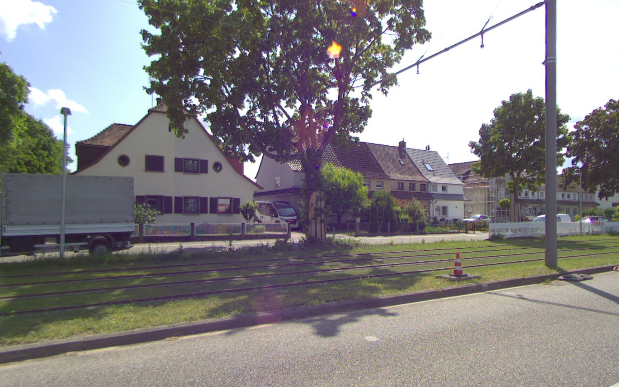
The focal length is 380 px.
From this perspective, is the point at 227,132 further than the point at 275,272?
Yes

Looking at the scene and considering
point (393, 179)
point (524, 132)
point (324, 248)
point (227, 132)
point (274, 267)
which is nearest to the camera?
point (274, 267)

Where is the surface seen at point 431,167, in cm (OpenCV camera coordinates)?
(1623, -328, 5092)

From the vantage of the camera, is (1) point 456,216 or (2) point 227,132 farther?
(1) point 456,216

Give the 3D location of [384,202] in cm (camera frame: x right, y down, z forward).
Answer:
(615, 76, 3127)

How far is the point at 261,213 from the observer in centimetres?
3687

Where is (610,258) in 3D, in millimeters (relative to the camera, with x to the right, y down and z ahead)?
(9655, 2002, 12223)

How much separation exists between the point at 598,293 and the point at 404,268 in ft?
13.8

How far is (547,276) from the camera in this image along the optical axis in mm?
9536

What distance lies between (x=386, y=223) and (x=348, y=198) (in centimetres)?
602

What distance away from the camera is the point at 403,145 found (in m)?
51.9

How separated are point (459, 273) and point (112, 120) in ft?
94.9

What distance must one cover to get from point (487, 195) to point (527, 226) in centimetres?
2976

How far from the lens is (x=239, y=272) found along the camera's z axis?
9.66 metres

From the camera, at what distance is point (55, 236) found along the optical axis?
12509mm

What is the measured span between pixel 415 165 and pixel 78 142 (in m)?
37.9

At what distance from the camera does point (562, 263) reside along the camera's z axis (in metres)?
11.0

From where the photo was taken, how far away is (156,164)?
27.1 m

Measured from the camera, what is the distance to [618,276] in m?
9.30

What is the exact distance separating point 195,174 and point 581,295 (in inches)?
1008

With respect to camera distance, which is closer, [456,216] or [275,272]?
[275,272]

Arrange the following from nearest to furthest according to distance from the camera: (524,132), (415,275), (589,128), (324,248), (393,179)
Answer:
(415,275) < (324,248) < (524,132) < (589,128) < (393,179)

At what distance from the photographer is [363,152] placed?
46214 mm
